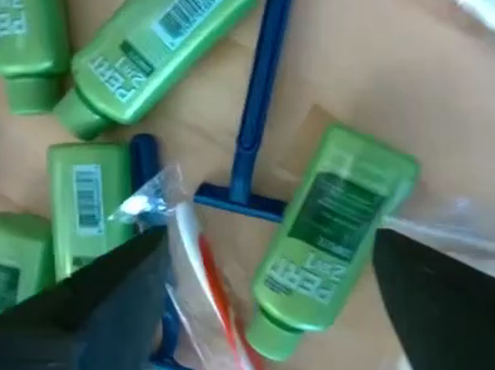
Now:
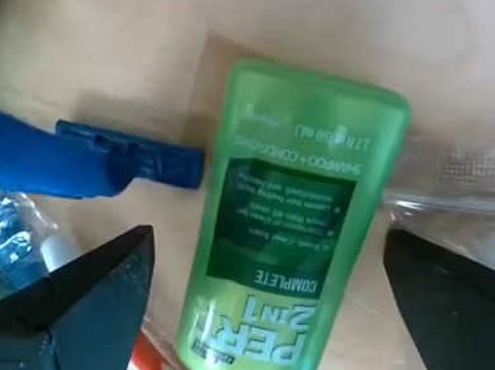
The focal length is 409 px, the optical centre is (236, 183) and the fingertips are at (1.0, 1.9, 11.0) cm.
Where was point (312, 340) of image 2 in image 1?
[339, 290]
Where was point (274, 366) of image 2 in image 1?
[314, 302]
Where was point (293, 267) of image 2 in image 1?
[341, 238]
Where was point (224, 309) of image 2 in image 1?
[293, 258]
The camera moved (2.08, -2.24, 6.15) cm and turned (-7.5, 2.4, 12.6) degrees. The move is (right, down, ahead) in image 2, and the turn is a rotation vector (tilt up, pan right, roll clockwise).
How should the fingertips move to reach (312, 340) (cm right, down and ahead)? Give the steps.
Same point in image 1: (339, 290)
Lens distortion: small
Without the rotation = (339, 290) rotated by (7.5, -2.4, -12.6) degrees = (333, 212)
Disparity in y = 212 - 340 = -128 px
Pixels from centre = 212 - 183 = 29 px
Depth = (focal length * move down - pixels from centre * move ahead) / disparity = (409 * (-2.24) - 29 * 6.15) / (-128) = (-916.16 - 178.35) / (-128) = -1094.51 / (-128) = 8.6 cm
Right of the camera = (x - centre x) * depth / focal length = (312 - 236) * 8.6 / 409 = 1.6 cm
Down from the camera = (y - centre y) * depth / focal length = (340 - 183) * 8.6 / 409 = 3.3 cm
Offset = (right, down, depth) - fingertips = (1.6, 3.3, 8.6) - (1.0, 1.9, 11.0) = (0.6, 1.4, -2.4) cm
Between the fingers? maybe
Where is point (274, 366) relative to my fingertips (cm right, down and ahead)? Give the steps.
Same point in image 1: (314, 302)
Lens distortion: small
Without the rotation = (314, 302) rotated by (7.5, -2.4, -12.6) degrees = (312, 228)
Disparity in y = 228 - 366 = -138 px
Pixels from centre = 228 - 183 = 45 px
Depth = (focal length * move down - pixels from centre * move ahead) / disparity = (409 * (-2.24) - 45 * 6.15) / (-138) = (-916.16 - 276.75) / (-138) = -1192.91 / (-138) = 8.6 cm
Right of the camera = (x - centre x) * depth / focal length = (274 - 236) * 8.6 / 409 = 0.8 cm
Down from the camera = (y - centre y) * depth / focal length = (366 - 183) * 8.6 / 409 = 3.8 cm
Offset = (right, down, depth) - fingertips = (0.8, 3.8, 8.6) - (1.0, 1.9, 11.0) = (-0.2, 1.9, -2.4) cm
Between the fingers? maybe
